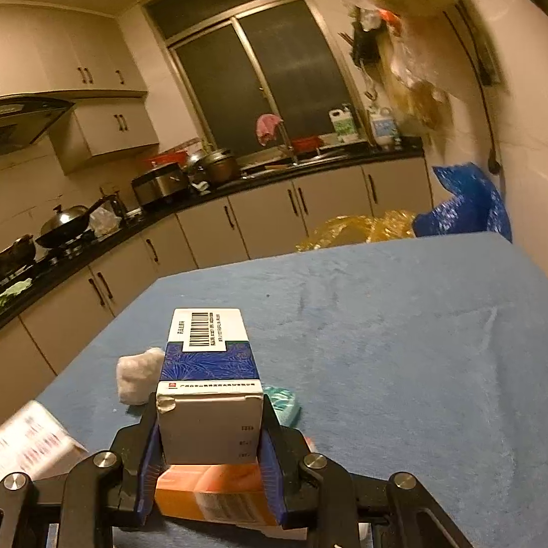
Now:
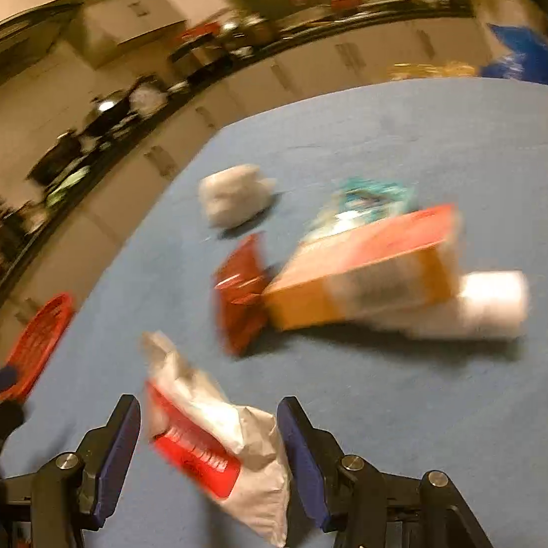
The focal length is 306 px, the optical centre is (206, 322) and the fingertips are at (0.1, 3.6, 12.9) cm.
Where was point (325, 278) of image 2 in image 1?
[190, 492]
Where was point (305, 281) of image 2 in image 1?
[175, 489]
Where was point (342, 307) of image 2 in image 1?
[206, 513]
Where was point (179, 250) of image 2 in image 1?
[92, 412]
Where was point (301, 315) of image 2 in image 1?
[174, 510]
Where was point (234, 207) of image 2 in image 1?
[140, 389]
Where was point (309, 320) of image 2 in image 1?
[181, 516]
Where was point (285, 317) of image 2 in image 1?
[166, 507]
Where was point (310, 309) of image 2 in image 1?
[181, 508]
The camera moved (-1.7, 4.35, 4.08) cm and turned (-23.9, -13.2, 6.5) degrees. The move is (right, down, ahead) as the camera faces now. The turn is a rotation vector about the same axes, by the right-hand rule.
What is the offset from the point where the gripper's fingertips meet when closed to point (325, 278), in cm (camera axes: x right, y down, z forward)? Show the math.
Match in image 1: (190, 492)
Lens distortion: too large to triangulate
Depth ≈ 13.2 cm
Right of the camera ≈ 5.5 cm
Down from the camera ≈ -2.0 cm
From the fingertips = (right, down, depth) - fingertips = (5.5, -2.0, 13.2) - (0.1, 3.6, 12.9) = (5.4, -5.6, 0.3) cm
Is that point where the fingertips would close? no
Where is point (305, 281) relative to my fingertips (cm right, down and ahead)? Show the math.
Match in image 1: (175, 489)
Lens distortion: too large to triangulate
Depth ≈ 14.2 cm
Right of the camera ≈ 4.8 cm
Down from the camera ≈ -2.0 cm
From the fingertips = (right, down, depth) - fingertips = (4.8, -2.0, 14.2) - (0.1, 3.6, 12.9) = (4.7, -5.6, 1.3) cm
Is that point where the fingertips would close? no
